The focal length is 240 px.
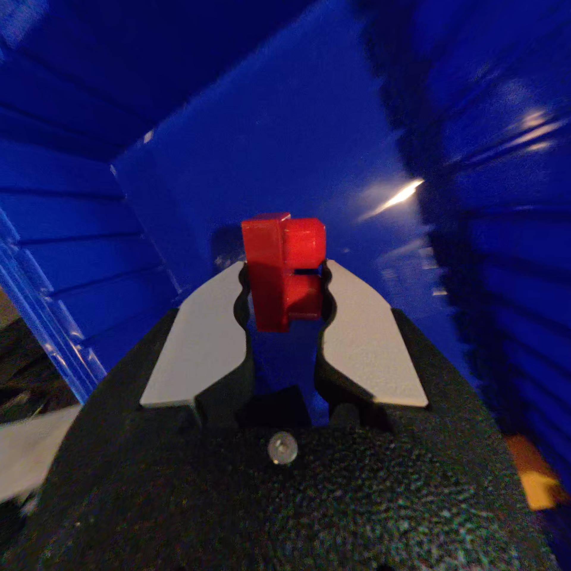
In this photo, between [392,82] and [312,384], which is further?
[312,384]

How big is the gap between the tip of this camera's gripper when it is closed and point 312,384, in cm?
12.7

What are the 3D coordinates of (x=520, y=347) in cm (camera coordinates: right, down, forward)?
(16.3, 4.3, 16.6)

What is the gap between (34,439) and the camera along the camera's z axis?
963mm

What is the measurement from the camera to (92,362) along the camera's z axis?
5.67 inches

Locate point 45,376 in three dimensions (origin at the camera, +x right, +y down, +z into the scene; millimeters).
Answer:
(-987, 374, 983)

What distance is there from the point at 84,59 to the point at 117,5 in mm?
31

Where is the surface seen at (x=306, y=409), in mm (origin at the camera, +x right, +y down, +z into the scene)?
(5, 29, 57)

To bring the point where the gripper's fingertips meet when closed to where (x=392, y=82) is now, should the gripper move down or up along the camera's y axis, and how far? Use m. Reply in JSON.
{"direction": "up", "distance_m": 0.122}

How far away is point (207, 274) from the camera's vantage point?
216 mm

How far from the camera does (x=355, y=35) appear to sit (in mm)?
149

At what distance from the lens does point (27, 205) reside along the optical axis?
143 millimetres

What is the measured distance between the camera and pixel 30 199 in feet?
0.478

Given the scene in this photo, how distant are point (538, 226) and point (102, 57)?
0.752 ft

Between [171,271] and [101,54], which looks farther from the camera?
[171,271]

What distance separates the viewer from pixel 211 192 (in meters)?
0.195

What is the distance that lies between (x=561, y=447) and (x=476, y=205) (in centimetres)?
18.1

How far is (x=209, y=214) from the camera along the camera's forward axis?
20.0 cm

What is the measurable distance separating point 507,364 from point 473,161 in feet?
0.507

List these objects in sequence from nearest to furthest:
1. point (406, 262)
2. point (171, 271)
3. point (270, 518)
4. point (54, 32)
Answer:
point (270, 518), point (54, 32), point (406, 262), point (171, 271)

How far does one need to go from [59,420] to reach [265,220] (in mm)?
1480

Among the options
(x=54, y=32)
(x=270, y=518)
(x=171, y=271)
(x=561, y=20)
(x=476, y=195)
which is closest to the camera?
(x=270, y=518)

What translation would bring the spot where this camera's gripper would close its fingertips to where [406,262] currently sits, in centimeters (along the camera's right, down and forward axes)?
(9.2, -1.0, 2.8)

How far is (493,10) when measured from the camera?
9.2 cm

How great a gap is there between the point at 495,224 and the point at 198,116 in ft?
0.700

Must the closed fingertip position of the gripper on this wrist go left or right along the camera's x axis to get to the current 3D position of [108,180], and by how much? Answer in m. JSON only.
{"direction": "left", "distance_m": 0.147}
